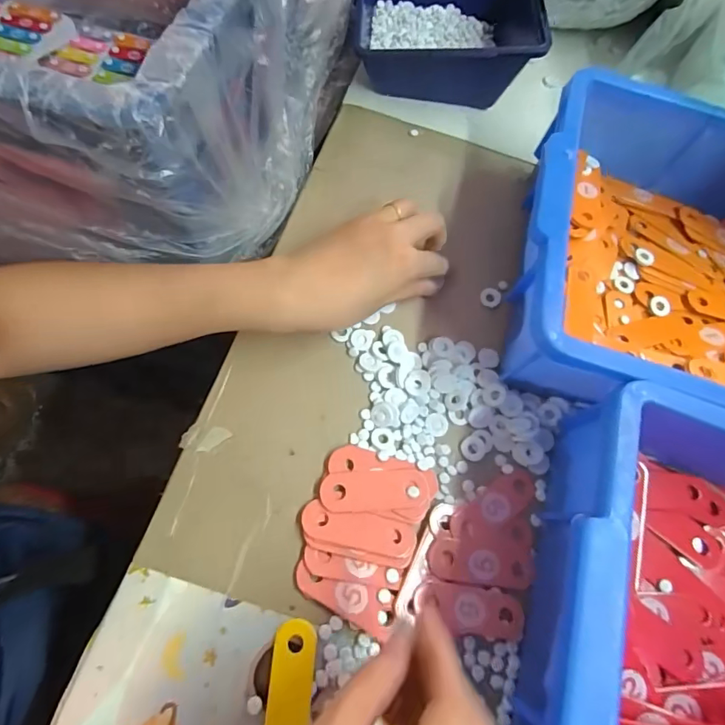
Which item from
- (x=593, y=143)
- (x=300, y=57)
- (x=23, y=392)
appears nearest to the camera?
(x=300, y=57)

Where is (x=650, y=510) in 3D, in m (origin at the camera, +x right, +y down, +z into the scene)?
(0.182, 0.091, 0.315)

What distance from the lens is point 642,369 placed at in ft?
0.834

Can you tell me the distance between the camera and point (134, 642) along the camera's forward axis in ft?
0.897

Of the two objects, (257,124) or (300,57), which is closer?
(257,124)

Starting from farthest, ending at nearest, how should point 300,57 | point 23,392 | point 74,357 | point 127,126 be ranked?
point 23,392
point 300,57
point 74,357
point 127,126

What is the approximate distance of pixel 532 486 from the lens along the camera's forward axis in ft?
1.076

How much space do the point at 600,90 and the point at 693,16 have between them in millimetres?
182

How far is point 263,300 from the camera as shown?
0.291 m

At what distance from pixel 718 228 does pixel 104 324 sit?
49.4 centimetres

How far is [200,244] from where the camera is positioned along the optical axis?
0.327m

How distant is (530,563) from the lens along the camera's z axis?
0.314 meters

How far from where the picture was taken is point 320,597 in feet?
0.944

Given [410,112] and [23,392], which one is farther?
[23,392]

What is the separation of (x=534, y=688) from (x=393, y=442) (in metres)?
0.148

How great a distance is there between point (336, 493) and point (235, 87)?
270 millimetres

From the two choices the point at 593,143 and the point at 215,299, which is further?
the point at 593,143

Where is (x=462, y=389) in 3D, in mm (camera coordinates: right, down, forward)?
(71, 17, 339)

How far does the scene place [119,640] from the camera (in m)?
0.273

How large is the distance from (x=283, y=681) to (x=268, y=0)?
0.399m

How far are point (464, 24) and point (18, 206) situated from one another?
439 mm

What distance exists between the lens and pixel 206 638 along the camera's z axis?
27.7 cm

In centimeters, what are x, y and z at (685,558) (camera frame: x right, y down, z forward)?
(19.9, 11.8, 31.1)
